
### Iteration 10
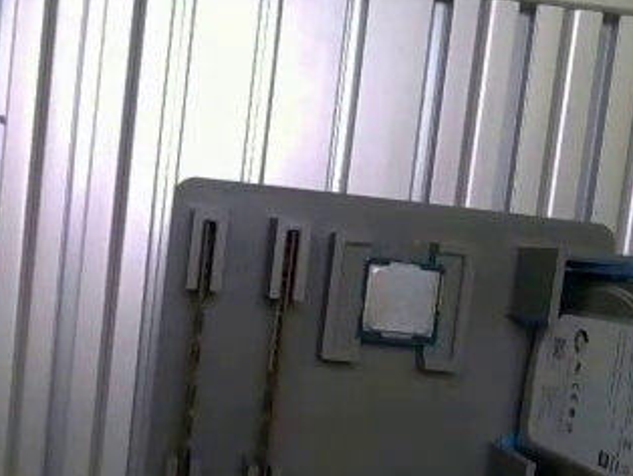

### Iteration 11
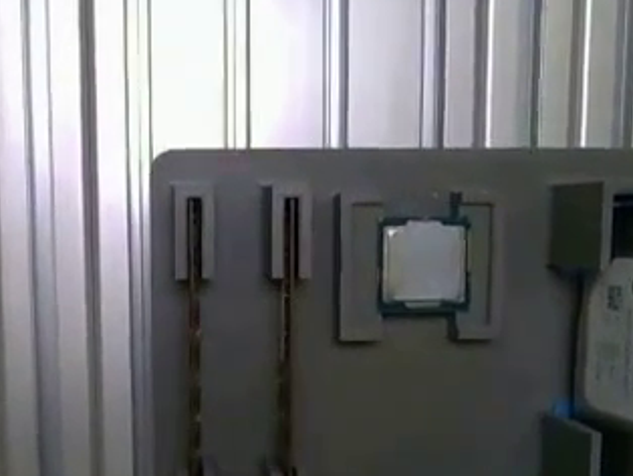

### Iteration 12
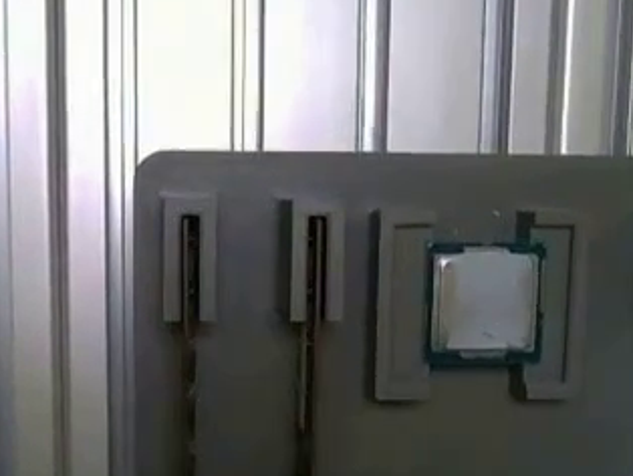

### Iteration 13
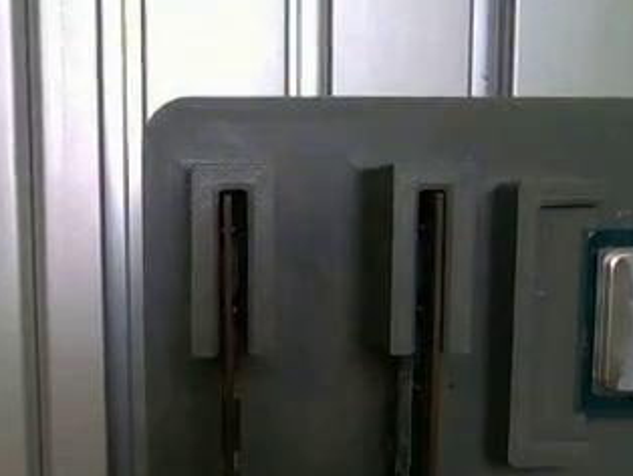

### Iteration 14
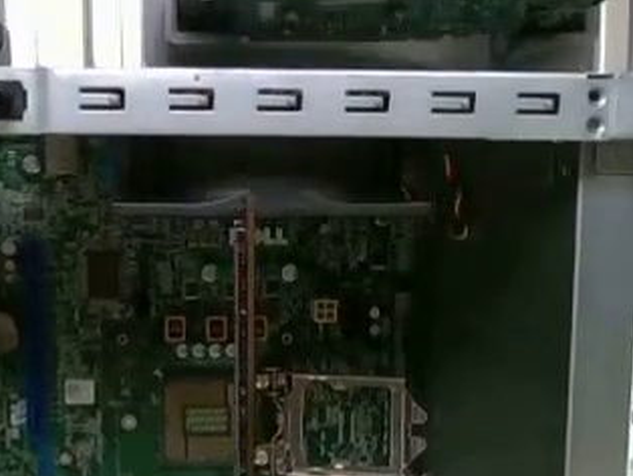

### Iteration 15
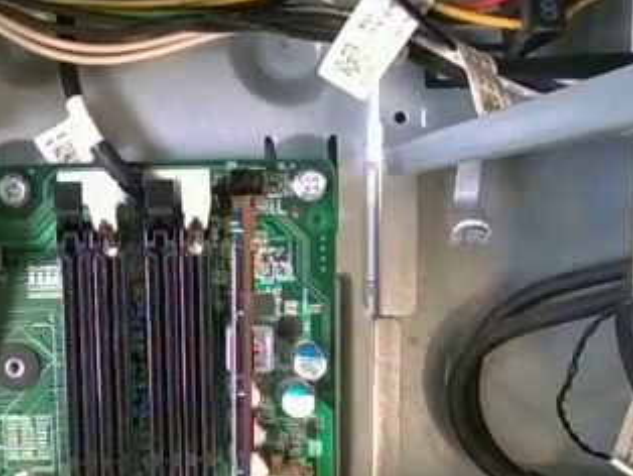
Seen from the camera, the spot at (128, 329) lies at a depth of 19 centimetres.
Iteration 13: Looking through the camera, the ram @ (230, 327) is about 15 centimetres away.
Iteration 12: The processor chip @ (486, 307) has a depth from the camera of 25 centimetres.
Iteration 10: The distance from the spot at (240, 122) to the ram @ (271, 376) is 12 centimetres.
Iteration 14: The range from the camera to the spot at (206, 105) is 20 centimetres.
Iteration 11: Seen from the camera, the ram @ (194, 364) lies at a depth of 31 centimetres.
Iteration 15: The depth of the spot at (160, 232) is 18 centimetres.
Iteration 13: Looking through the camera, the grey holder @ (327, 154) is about 16 centimetres away.
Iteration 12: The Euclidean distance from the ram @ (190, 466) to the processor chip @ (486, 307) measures 10 centimetres.
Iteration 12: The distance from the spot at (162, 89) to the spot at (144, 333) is 7 centimetres.
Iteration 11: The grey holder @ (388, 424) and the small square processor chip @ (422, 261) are 7 centimetres apart.
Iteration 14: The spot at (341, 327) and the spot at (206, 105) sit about 19 centimetres from each other.
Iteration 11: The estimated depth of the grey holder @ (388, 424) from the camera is 32 centimetres.
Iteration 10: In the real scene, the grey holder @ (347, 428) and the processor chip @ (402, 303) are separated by 6 centimetres, point to point.
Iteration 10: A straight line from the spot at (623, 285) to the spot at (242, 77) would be 18 centimetres long.
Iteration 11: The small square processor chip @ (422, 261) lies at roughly 31 centimetres from the camera.
